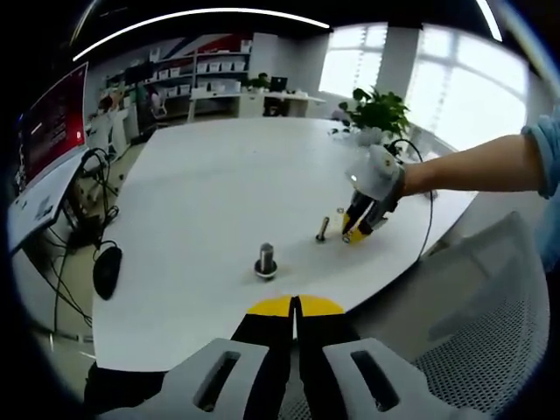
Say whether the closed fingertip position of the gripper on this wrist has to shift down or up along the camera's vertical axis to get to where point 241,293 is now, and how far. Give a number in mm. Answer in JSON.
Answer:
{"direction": "down", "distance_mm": 75}

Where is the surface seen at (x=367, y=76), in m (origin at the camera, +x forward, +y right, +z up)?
(3.018, 1.693, 3.032)

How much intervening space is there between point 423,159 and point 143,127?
15.039 ft

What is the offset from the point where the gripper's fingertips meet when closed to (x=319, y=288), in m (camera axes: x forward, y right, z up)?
(0.165, 0.051, -0.074)

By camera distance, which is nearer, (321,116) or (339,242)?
(339,242)

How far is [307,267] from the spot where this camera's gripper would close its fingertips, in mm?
202

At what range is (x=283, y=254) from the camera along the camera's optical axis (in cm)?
33.4

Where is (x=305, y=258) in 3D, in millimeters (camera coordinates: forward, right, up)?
(333, 28, -83)

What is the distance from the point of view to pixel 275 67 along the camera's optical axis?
4031 mm

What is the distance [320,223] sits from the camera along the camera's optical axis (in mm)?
409

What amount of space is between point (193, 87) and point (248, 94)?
2.708m

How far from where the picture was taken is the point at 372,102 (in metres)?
0.815

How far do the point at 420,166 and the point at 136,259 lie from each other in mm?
547

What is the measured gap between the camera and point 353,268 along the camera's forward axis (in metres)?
0.327

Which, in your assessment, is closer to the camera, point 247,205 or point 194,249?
point 194,249

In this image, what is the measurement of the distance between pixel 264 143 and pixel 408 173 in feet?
2.051

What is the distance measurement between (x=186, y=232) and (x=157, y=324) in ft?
0.644

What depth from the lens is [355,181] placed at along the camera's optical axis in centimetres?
26.2

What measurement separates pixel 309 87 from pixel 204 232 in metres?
5.114

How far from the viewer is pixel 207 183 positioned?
1.547ft

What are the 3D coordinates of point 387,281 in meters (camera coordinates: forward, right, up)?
(0.308, 0.187, -0.132)

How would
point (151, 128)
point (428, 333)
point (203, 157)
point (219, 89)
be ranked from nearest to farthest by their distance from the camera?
point (428, 333) < point (203, 157) < point (219, 89) < point (151, 128)

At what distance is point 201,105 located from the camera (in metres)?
3.847

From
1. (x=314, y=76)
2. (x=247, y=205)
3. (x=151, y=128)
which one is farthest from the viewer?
(x=314, y=76)

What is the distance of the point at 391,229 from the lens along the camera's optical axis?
42.6cm

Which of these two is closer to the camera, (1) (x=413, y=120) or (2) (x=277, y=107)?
(1) (x=413, y=120)

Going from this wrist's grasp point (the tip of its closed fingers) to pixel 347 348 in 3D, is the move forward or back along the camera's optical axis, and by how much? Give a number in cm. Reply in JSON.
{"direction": "back", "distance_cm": 7.1}
